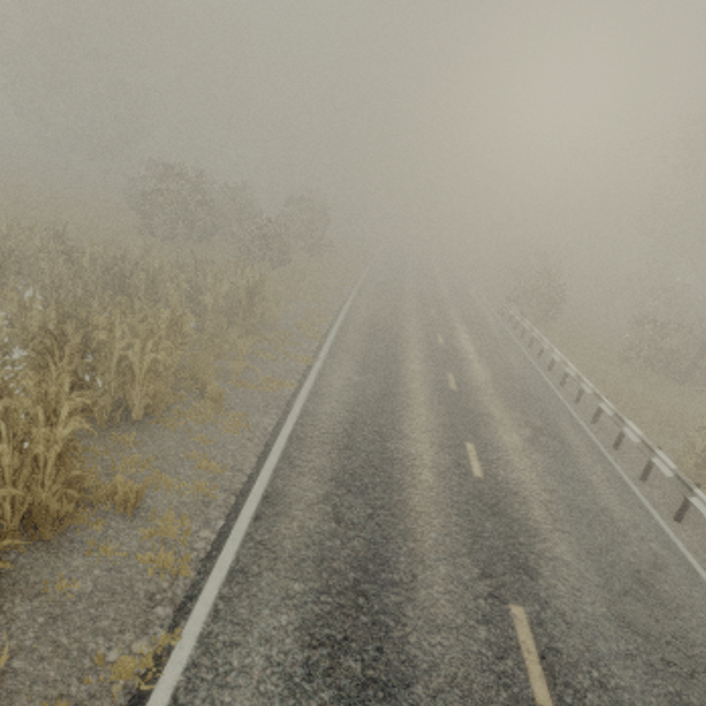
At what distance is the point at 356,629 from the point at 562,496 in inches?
273

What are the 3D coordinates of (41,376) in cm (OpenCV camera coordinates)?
(-412, 30, 803)

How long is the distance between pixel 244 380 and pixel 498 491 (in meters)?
5.86

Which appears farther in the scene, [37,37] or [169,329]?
[37,37]

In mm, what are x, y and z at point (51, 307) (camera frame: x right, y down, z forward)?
(-6096, -913, 12448)

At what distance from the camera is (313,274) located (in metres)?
33.0

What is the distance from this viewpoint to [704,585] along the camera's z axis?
1091 centimetres

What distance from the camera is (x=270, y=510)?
353 inches

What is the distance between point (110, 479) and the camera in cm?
877

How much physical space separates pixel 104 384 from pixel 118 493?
3637 millimetres

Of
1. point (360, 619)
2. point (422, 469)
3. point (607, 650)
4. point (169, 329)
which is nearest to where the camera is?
point (360, 619)

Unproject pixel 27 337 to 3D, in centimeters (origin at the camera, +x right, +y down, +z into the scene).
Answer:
(-535, -25, 1000)

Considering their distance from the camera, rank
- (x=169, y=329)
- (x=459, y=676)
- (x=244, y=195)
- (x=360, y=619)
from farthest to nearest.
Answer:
(x=244, y=195) > (x=169, y=329) > (x=360, y=619) > (x=459, y=676)

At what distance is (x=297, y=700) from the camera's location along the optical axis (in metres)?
5.62

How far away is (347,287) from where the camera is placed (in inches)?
1293

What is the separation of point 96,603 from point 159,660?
108 centimetres

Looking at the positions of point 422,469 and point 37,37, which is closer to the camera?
point 422,469

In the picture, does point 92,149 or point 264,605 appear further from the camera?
point 92,149

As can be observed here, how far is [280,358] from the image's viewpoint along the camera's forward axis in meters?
17.4

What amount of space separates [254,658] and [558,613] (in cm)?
432
